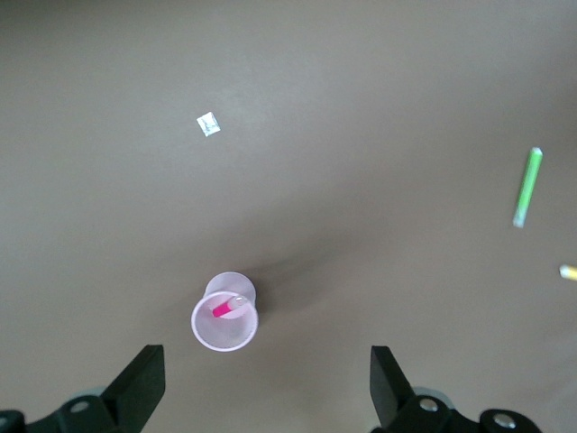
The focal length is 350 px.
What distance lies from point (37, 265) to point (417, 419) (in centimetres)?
61.8

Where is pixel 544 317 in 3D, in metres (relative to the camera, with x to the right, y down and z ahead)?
(0.476, 0.182, 0.652)

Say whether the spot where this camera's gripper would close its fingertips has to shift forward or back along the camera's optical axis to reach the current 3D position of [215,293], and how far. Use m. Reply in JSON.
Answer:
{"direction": "forward", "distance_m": 0.313}

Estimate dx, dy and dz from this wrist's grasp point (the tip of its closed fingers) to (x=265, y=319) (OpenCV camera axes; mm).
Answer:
(-34, 107, 431)

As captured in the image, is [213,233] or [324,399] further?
[324,399]

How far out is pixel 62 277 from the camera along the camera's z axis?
547 millimetres

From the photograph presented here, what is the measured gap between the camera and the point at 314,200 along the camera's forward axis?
0.57 m

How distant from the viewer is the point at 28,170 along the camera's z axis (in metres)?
0.51

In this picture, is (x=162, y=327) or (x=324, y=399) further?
(x=324, y=399)

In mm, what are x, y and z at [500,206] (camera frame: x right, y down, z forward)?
(364, -25, 602)

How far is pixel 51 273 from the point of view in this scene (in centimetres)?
54.4

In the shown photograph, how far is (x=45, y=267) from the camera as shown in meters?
0.54

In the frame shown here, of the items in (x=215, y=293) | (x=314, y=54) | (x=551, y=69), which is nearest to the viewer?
(x=215, y=293)

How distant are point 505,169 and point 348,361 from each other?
1.415 feet

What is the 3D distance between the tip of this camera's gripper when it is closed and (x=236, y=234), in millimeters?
408

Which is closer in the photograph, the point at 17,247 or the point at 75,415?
the point at 75,415

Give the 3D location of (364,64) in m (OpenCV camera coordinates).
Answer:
(0.113, -0.240, 0.536)

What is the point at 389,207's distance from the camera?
0.58m

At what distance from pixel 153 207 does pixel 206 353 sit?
0.858 feet

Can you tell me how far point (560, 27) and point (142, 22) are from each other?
646 mm

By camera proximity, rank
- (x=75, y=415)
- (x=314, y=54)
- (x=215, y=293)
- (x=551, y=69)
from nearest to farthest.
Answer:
(x=75, y=415), (x=215, y=293), (x=314, y=54), (x=551, y=69)

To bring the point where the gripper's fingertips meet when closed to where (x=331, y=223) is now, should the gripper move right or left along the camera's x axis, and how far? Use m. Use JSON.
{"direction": "right", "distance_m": 0.076}

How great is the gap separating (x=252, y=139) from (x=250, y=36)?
0.487 feet

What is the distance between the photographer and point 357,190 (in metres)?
0.57

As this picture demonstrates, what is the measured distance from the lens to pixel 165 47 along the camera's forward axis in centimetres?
50.2

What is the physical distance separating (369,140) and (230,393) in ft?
1.63

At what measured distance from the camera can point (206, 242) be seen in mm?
561
